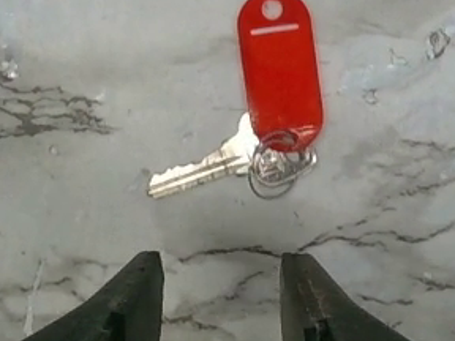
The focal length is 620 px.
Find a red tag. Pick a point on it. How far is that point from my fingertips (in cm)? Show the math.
Where the fingertips would meet: pixel (220, 264), depth ≈ 14.9 cm
Red tag: pixel (275, 30), depth ≈ 18.6 cm
Ahead = object depth - fingertip depth = 18.6 - 14.9 = 3.7 cm
Right of the fingertips ≈ 1.5 cm
Down from the fingertips ≈ -6.5 cm
Total distance = √(ahead² + right² + down²) = √(3.7² + 1.5² + (-6.5)²) = 7.6 cm
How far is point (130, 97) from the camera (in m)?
0.192
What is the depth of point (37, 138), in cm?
19.5
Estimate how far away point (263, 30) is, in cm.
18.6
